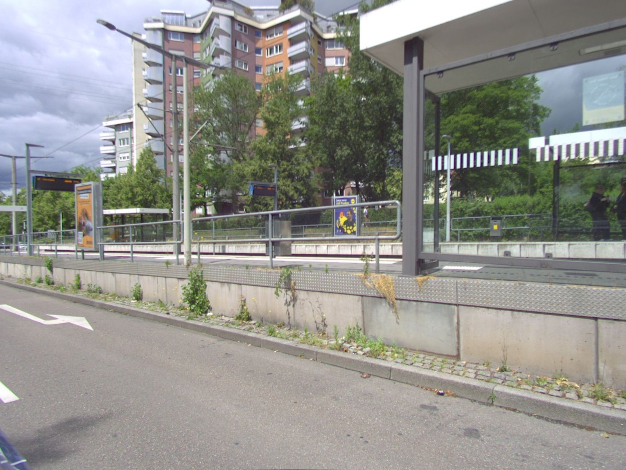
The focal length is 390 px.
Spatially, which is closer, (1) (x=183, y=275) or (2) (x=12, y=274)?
(1) (x=183, y=275)

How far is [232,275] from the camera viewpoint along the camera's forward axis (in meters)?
6.60

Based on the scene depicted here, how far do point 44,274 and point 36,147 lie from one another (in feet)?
16.7

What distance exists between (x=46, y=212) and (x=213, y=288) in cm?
7847

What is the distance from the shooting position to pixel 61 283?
12.0m

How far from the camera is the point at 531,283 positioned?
3.84 m

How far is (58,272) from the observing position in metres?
12.0

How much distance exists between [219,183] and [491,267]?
43106 mm

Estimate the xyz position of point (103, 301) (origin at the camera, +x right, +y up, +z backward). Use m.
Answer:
(-4.86, -1.50, -8.83)

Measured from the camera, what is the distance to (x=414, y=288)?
451cm

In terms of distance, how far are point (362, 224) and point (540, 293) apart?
14210 mm

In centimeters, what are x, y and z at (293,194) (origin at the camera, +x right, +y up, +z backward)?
(-153, 302, -3018)

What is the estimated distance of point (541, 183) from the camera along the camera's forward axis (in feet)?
105

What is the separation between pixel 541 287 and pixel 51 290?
12.7 metres

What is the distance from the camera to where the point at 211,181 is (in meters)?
44.5

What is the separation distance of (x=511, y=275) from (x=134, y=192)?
4567cm

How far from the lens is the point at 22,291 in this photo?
40.6 feet

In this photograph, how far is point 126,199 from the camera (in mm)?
45481

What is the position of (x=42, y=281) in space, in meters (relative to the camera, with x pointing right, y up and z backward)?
(-9.46, -1.59, -13.24)

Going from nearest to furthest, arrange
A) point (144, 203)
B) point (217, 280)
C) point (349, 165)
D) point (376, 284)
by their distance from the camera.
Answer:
point (376, 284) < point (217, 280) < point (349, 165) < point (144, 203)

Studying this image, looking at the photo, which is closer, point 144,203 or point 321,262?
point 321,262

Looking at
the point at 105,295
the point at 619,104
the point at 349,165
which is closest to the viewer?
the point at 619,104

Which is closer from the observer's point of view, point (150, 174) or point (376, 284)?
point (376, 284)
